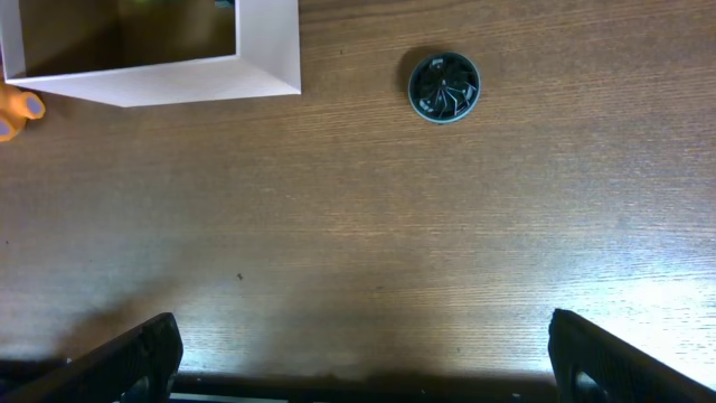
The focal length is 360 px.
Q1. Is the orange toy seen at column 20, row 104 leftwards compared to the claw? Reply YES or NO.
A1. YES

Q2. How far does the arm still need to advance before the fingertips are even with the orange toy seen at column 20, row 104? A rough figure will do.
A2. ~0.29 meters

